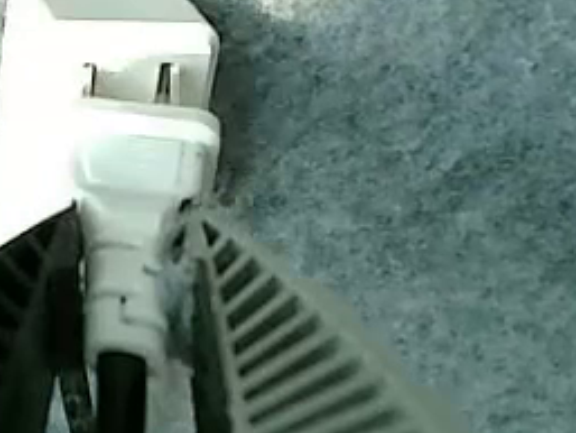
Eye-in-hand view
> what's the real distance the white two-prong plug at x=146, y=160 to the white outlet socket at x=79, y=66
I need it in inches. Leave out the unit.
1
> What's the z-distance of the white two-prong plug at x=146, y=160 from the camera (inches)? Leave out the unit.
5
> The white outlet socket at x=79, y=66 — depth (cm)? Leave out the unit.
14
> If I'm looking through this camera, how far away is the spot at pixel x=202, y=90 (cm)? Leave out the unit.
15
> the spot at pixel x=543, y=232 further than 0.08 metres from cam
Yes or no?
Yes
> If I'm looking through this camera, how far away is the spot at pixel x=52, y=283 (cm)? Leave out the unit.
11
